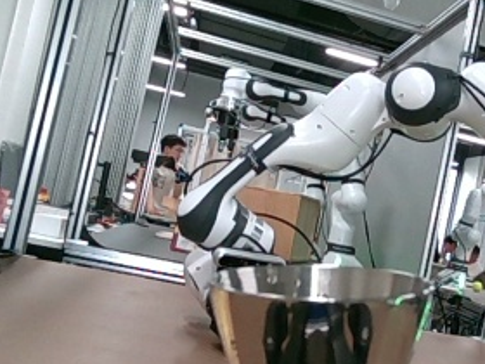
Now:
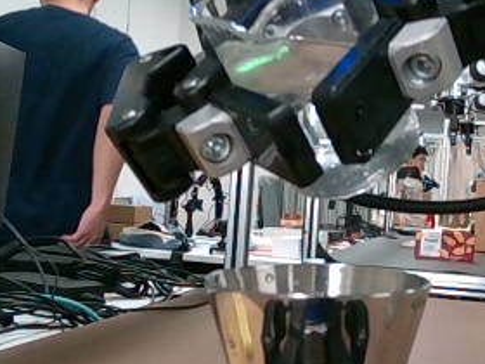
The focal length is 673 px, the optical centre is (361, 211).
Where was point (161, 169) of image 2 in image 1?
moved
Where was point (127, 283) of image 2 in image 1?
out of view
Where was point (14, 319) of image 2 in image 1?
out of view
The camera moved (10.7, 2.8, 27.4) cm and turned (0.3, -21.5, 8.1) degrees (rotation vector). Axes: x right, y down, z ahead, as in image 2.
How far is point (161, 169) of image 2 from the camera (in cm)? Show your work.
Same point in image 1: it moved, so can't triangulate
Depth by eye: about 23.2 cm
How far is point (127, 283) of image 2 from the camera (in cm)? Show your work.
Same point in image 1: out of view, so can't triangulate
Depth by eye: about 119.8 cm
